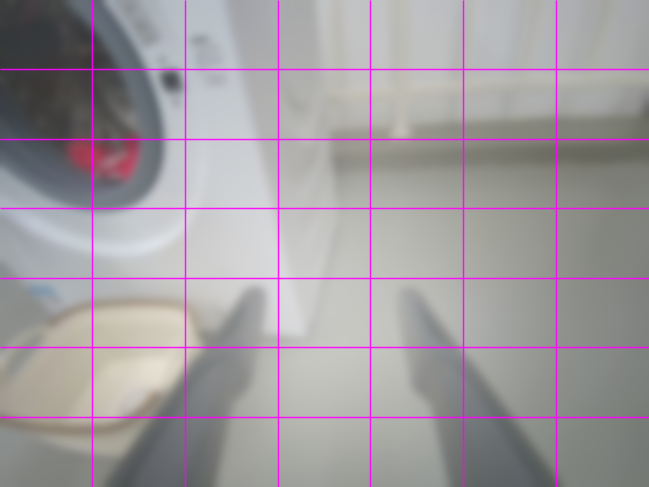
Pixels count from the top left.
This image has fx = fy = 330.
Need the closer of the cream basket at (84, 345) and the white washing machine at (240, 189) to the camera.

The white washing machine is the nearer one.

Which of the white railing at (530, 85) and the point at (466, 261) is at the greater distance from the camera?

That's the white railing at (530, 85).

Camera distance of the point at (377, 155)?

Approximately 1111mm.

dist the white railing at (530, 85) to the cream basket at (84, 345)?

Around 1348mm.

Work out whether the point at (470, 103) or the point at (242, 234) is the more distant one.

The point at (470, 103) sits farther back.

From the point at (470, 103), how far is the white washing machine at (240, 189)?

Straight line: 1074mm.

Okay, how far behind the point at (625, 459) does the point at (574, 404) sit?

The gap is 65mm.

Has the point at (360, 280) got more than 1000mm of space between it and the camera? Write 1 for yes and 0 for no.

0

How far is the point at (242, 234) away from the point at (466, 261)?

Around 508mm.

